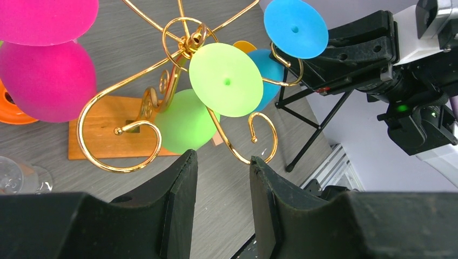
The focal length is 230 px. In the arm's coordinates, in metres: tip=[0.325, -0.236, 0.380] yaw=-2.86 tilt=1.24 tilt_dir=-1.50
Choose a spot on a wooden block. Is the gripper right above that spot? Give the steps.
Wooden block: at (115, 110)
Where the gripper would land: (126, 188)
Gap right in the picture ≈ -0.041 m
Gap up in the picture ≈ 0.145 m
Picture right, in the arm's axes = (cos(yaw), sin(yaw)) = (cos(-2.86), sin(-2.86)) = (-0.961, -0.278)
Picture up, in the arm's axes = (-sin(yaw), cos(yaw)) = (0.278, -0.961)
Move = gap right * picture right + gap up * picture up = -0.041 * (-0.961, -0.278) + 0.145 * (0.278, -0.961) = (0.080, -0.128) m
Goal = tip + move = (0.325, -0.236) + (0.080, -0.128) = (0.405, -0.364) m
Distance to move = sqrt(0.080^2 + (-0.128)^2) = 0.151 m
Lined up (within 0.02 m)? 0.151 >= 0.02, so no
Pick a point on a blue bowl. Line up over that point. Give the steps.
Blue bowl: at (295, 24)
Where the gripper would land: (126, 188)
Gap right in the picture ≈ 0.092 m
Gap up in the picture ≈ 0.155 m
Picture right, in the arm's axes = (cos(yaw), sin(yaw)) = (cos(-2.86), sin(-2.86)) = (-0.961, -0.278)
Picture up, in the arm's axes = (-sin(yaw), cos(yaw)) = (0.278, -0.961)
Move = gap right * picture right + gap up * picture up = 0.092 * (-0.961, -0.278) + 0.155 * (0.278, -0.961) = (-0.045, -0.175) m
Goal = tip + move = (0.325, -0.236) + (-0.045, -0.175) = (0.280, -0.411) m
Distance to move = sqrt((-0.045)^2 + (-0.175)^2) = 0.181 m
Lined up before the move (within 0.02 m)? 0.181 >= 0.02, so no
